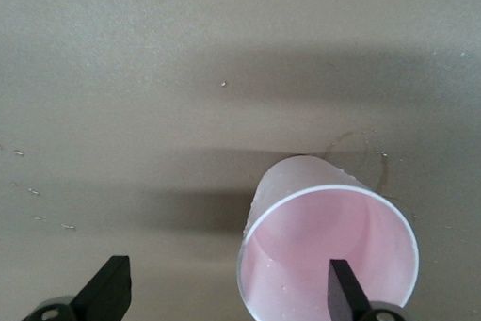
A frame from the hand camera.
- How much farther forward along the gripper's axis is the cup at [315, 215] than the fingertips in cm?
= 7.1
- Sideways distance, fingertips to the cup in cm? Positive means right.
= +5.1
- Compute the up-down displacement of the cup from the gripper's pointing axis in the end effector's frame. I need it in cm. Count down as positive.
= -1.0
